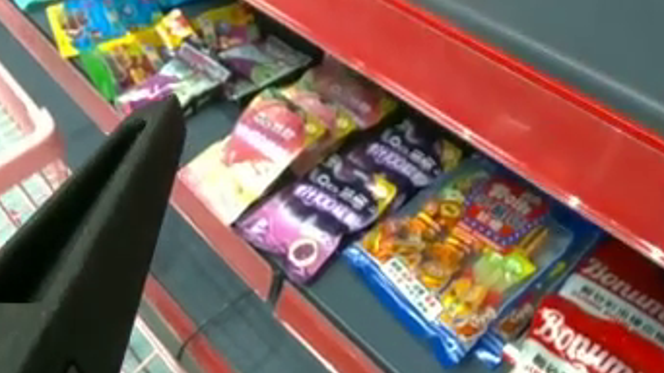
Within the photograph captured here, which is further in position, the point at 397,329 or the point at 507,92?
the point at 397,329

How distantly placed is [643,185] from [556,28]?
0.075m

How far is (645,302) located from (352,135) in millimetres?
379

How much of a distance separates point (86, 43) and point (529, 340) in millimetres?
741

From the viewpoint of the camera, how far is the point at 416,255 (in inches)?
25.07

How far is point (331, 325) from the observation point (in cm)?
64.0

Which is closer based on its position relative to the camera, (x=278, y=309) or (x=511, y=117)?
(x=511, y=117)

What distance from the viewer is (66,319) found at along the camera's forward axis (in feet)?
0.270

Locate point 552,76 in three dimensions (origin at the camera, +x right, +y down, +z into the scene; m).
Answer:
(0.084, -0.041, 0.235)

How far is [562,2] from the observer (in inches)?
10.47

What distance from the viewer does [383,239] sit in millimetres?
655

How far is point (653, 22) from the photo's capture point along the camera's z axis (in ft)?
0.836

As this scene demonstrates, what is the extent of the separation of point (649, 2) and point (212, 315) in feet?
3.179

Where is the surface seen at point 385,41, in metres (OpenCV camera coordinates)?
(0.024, -0.064, 0.278)

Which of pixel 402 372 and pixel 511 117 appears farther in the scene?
pixel 402 372

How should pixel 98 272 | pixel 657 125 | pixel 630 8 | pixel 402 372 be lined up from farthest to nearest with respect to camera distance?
pixel 402 372 > pixel 630 8 > pixel 657 125 > pixel 98 272

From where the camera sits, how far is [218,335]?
3.619ft

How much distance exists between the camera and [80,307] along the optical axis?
8.6 centimetres

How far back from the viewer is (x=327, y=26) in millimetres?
301

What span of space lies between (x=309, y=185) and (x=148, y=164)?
0.633m

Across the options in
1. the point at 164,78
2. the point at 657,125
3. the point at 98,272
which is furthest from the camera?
the point at 164,78

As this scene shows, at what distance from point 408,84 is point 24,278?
0.694 ft

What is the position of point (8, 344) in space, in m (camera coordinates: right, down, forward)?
(-0.036, 0.017, 0.075)
